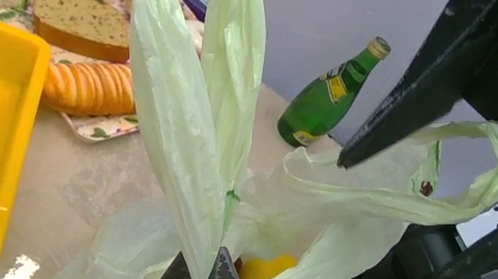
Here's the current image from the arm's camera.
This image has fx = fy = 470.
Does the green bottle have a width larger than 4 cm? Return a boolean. true
